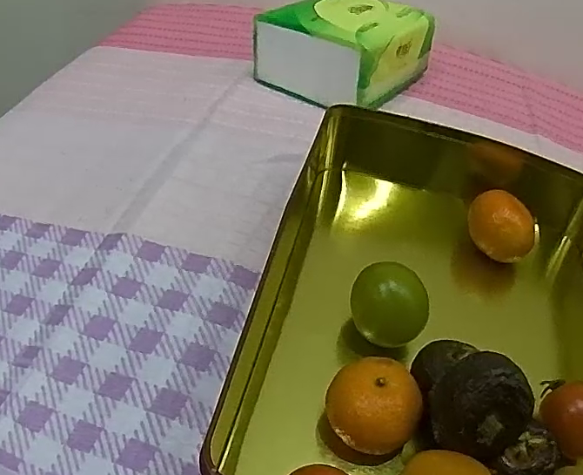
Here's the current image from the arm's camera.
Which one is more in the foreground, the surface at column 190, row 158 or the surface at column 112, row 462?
surface at column 112, row 462
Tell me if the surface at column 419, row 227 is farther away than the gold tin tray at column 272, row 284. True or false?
True.
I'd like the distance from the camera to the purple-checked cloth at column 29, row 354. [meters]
0.225
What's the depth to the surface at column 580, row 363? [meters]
0.249
